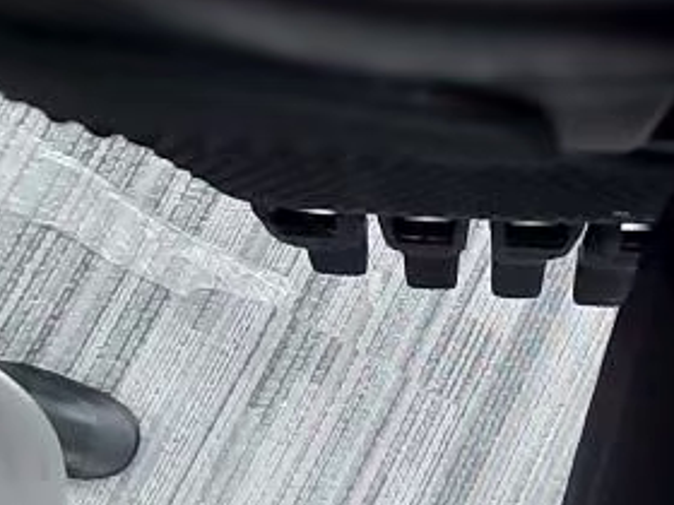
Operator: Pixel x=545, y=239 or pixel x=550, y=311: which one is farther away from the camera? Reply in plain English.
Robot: Pixel x=550, y=311, I'd say.
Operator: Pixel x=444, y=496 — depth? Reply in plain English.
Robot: 23.4 inches.
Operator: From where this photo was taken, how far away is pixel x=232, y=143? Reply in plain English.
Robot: Roughly 2.7 inches.
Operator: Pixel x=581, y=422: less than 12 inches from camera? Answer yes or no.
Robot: no
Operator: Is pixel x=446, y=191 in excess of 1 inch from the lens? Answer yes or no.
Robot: yes
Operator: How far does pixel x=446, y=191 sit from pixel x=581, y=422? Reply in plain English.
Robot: About 24.1 inches, straight-line.
